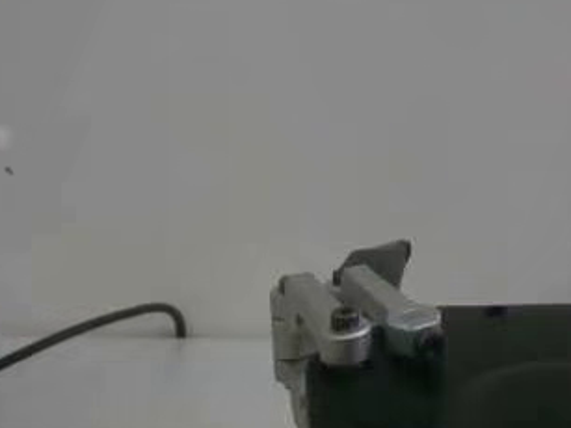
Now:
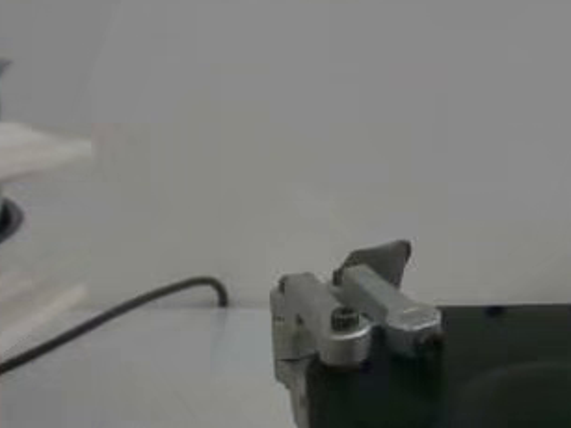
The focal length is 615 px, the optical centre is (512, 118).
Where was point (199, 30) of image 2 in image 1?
[174, 35]
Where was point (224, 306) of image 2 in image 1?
[181, 336]
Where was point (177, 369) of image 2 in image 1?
[120, 404]
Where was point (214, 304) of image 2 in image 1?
[170, 334]
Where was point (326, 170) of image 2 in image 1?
[302, 189]
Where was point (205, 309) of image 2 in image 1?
[159, 340]
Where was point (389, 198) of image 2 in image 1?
[369, 221]
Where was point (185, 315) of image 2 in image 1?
[135, 345]
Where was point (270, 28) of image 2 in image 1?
[249, 36]
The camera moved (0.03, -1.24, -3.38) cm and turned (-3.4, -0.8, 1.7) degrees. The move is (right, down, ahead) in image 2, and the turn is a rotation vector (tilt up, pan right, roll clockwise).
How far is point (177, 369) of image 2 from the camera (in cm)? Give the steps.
Match in image 1: (120, 404)
Lens distortion: small
Corrected for the turn = (120, 404) rotated by (3.4, 0.8, -1.7) degrees = (150, 369)
Parallax in x = 150 - 177 = -27 px
Pixels from centre = 150 - 512 = -362 px
Depth = (focal length · move right - pixels from centre · move ahead) / parallax = (615 · 0.03 - (-362) · (-3.38)) / (-27) = (18.45 - 1223.56) / (-27) = -1205.11 / (-27) = 44.6 cm
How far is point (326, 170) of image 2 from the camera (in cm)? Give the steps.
Match in image 1: (302, 189)
Lens distortion: small
Corrected for the turn = (302, 189) rotated by (3.4, 0.8, -1.7) degrees = (314, 158)
Parallax in x = 314 - 326 = -12 px
Pixels from centre = 314 - 512 = -198 px
Depth = (focal length · move right - pixels from centre · move ahead) / parallax = (615 · 0.03 - (-198) · (-3.38)) / (-12) = (18.45 - 669.24) / (-12) = -650.79 / (-12) = 54.2 cm
